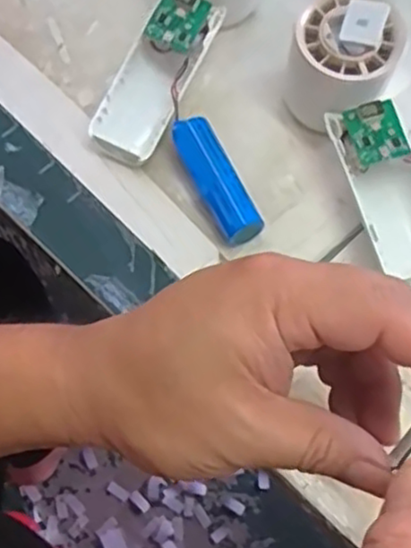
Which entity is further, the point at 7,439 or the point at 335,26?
the point at 335,26

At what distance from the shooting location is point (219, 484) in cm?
101.1

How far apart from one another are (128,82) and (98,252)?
0.100 meters

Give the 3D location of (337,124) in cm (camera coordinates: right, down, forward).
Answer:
(6.9, -7.7, 38.0)

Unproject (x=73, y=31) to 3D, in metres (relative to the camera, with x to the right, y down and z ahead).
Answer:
(-0.080, -0.143, 0.437)

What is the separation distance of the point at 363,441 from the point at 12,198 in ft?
0.807

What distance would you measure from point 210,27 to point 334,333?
237 mm

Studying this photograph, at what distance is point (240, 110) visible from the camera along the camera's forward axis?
0.416m

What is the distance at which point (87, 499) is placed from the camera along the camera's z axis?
39.21 inches

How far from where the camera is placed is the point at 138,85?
0.405 m

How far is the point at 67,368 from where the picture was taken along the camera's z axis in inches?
9.73

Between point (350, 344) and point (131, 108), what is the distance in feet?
0.736

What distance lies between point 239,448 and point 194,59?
0.247 meters

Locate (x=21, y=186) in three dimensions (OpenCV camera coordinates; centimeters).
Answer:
(-10.4, -4.7, 39.4)

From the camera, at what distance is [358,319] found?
230 mm

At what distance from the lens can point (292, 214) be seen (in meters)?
0.390

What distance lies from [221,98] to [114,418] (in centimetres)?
24.1

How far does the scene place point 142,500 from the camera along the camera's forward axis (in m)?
0.996

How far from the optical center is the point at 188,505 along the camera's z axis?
0.994 m

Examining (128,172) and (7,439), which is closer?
(7,439)
